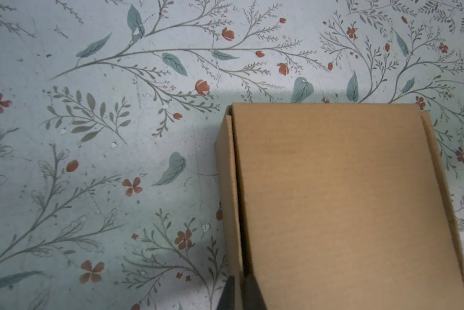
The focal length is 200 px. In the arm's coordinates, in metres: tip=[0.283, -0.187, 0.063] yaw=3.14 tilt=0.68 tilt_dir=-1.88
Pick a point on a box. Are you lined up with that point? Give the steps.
Box: pixel (341, 229)
Spot straight below the gripper: (221, 263)
Error right in the image ≈ 0.060 m
Error up in the image ≈ 0.024 m
Image right, in the arm's axes = (cos(yaw), sin(yaw)) = (cos(3.14), sin(3.14)) = (-1.000, 0.002)
Image up, in the arm's axes = (-sin(yaw), cos(yaw)) = (-0.002, -1.000)
Move = error right * image right + error up * image up = 0.060 * (-1.000, 0.002) + 0.024 * (-0.002, -1.000) = (-0.060, -0.024) m
Goal = tip + move = (0.283, -0.187) + (-0.060, -0.024) = (0.223, -0.211) m
Length of the move = sqrt((-0.060)^2 + (-0.024)^2) = 0.065 m
Lined up (within 0.02 m)? 0.065 >= 0.02, so no
